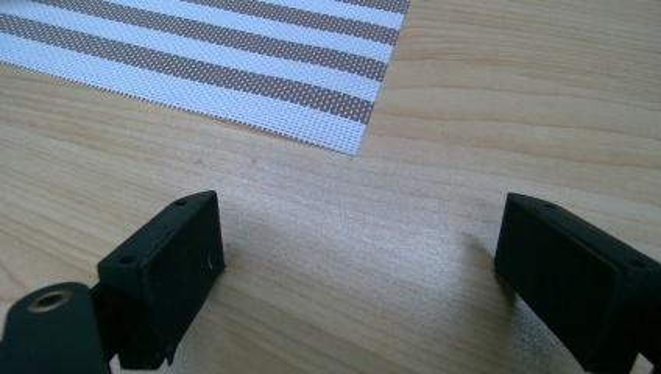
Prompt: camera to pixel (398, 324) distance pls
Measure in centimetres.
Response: 9.3 centimeters.

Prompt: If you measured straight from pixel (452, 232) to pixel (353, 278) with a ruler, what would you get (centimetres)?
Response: 3.5 centimeters.

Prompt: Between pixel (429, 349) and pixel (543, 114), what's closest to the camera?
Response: Pixel (429, 349).

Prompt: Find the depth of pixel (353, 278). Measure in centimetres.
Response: 9.9 centimeters.

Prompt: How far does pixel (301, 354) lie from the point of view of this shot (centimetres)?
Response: 9.0 centimeters.

